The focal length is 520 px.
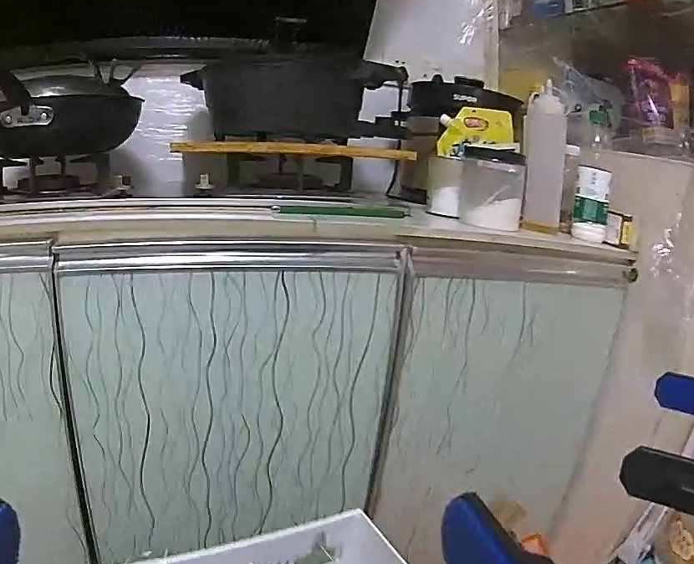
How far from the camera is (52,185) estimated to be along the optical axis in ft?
2.620

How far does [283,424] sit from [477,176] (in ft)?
1.539

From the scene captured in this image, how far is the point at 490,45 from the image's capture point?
121.6cm

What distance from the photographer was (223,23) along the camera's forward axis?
985mm

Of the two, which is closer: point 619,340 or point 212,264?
point 212,264

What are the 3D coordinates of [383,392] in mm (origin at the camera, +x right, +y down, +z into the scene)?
(54, 154, 719)

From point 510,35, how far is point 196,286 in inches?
40.81

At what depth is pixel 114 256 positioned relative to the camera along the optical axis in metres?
0.577

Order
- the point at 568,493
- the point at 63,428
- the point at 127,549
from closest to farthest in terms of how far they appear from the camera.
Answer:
the point at 63,428 < the point at 127,549 < the point at 568,493

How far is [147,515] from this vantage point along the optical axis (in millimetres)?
673

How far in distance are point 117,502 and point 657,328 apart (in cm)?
90.1

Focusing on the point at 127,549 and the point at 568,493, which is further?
the point at 568,493

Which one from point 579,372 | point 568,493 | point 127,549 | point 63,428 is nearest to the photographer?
point 63,428

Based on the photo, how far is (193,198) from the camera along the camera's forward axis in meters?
0.679

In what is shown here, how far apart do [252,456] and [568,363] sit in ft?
1.745

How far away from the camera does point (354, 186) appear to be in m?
1.197

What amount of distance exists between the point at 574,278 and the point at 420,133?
1.303 feet

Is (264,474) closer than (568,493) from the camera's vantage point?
Yes

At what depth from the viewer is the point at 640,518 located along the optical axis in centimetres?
71.8

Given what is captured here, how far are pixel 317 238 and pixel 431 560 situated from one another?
0.610m

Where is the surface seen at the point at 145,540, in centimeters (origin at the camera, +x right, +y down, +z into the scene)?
(-30.3, 40.2, 68.4)

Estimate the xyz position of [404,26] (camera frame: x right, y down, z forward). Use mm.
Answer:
(170, -631, 1167)

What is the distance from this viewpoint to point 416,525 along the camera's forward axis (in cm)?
79.2
